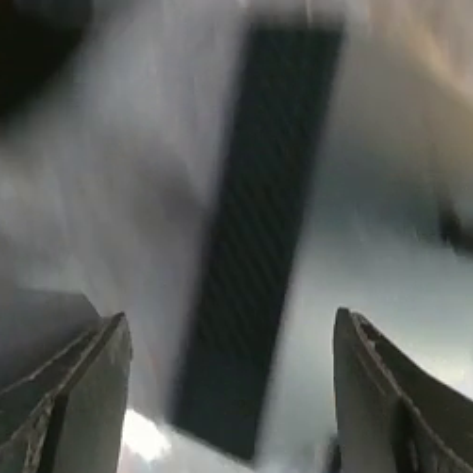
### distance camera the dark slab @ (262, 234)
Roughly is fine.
0.16 m.

